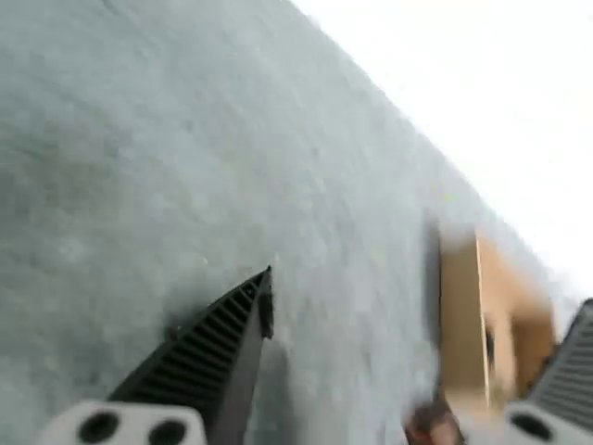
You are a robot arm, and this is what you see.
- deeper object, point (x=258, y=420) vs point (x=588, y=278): Point (x=588, y=278)
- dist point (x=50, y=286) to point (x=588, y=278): 32.1 inches
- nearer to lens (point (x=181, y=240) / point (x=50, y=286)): Point (x=50, y=286)
